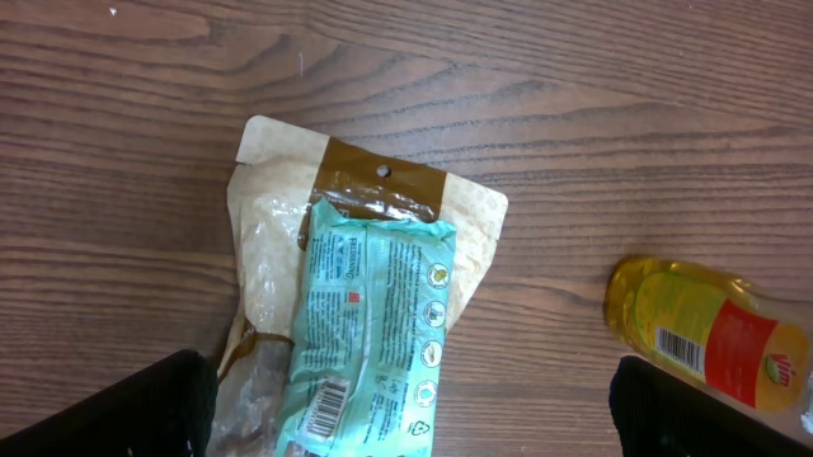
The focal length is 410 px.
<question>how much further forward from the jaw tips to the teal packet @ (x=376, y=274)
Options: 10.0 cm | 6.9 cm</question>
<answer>10.0 cm</answer>
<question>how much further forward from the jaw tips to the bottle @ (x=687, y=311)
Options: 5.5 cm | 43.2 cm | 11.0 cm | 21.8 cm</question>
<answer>11.0 cm</answer>
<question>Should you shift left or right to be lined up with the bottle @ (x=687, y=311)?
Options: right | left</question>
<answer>right</answer>
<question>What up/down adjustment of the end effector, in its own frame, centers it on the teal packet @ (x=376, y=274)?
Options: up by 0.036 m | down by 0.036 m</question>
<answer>down by 0.036 m</answer>
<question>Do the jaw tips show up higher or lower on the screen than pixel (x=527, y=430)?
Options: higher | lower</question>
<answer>higher</answer>
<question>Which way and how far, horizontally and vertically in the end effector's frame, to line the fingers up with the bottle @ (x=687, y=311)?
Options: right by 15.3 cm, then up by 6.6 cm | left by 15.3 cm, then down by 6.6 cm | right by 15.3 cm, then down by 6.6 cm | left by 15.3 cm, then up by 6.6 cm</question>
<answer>right by 15.3 cm, then down by 6.6 cm</answer>
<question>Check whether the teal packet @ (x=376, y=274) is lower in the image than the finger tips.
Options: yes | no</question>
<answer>no</answer>
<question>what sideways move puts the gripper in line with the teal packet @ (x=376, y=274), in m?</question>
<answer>left by 0.014 m</answer>
